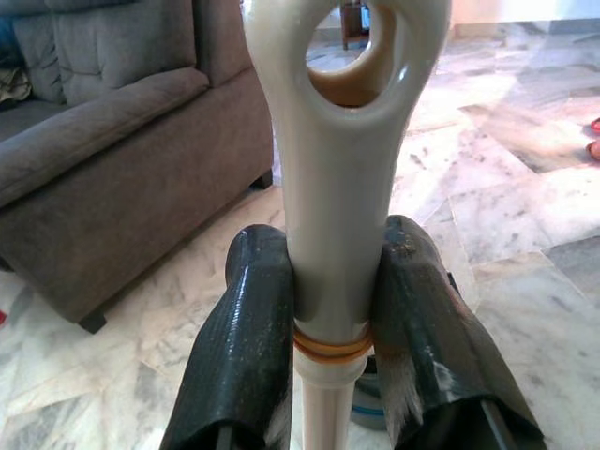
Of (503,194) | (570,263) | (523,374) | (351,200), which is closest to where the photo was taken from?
(351,200)

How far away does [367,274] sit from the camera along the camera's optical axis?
0.267ft

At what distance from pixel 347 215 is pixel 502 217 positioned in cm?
121.3

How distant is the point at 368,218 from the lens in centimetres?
7.2

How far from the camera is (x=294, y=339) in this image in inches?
3.84

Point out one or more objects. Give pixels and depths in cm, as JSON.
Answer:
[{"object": "cream broom handle", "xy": [337, 187], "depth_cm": 6.6}]

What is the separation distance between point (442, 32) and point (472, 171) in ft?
4.605

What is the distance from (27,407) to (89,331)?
21.2 centimetres

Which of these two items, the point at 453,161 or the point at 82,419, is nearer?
the point at 82,419

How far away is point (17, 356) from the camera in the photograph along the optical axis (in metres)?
1.085

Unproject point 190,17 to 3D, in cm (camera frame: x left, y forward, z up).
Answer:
(30.1, 102.3, 54.9)

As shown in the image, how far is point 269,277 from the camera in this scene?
2.93 inches

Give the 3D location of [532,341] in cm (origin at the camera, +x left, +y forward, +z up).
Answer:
(-50.3, 84.0, -26.0)

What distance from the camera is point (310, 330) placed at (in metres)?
0.093

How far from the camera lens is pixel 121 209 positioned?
97.8cm

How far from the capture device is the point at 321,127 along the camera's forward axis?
0.198 ft

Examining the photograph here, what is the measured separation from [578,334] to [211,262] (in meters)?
0.986

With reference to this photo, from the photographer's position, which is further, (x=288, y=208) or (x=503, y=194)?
(x=503, y=194)
